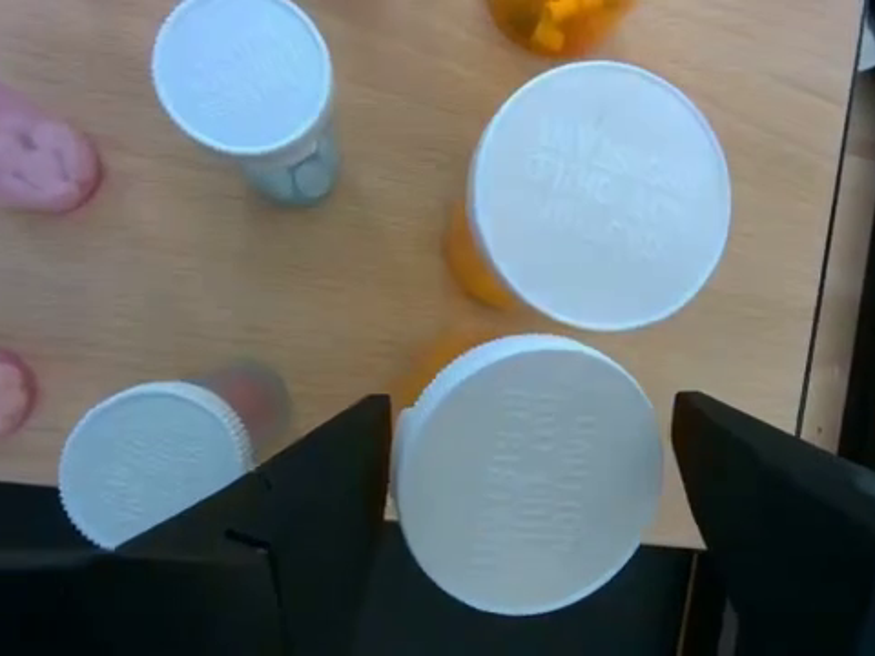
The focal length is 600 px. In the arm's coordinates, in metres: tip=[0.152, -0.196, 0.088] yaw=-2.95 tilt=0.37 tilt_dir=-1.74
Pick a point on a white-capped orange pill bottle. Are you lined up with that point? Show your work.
White-capped orange pill bottle: at (531, 478)
Going straight down, the gripper lands at: (549, 428)
Gap right in the image: about -0.007 m
Gap up in the image: about -0.005 m
Image right, in the arm's axes = (cos(yaw), sin(yaw)) = (cos(-2.95), sin(-2.95)) = (-0.982, -0.190)
Image up, in the arm's axes = (-sin(yaw), cos(yaw)) = (0.190, -0.982)
Move = gap right * image right + gap up * image up = -0.007 * (-0.982, -0.190) + (-0.005) * (0.190, -0.982) = (0.006, 0.006) m
New position = tip + move = (0.152, -0.196) + (0.006, 0.006) = (0.158, -0.190) m
Length of the move = sqrt(0.006^2 + 0.006^2) = 0.008 m
Lined up (within 0.02 m)? 0.008 < 0.02, so yes
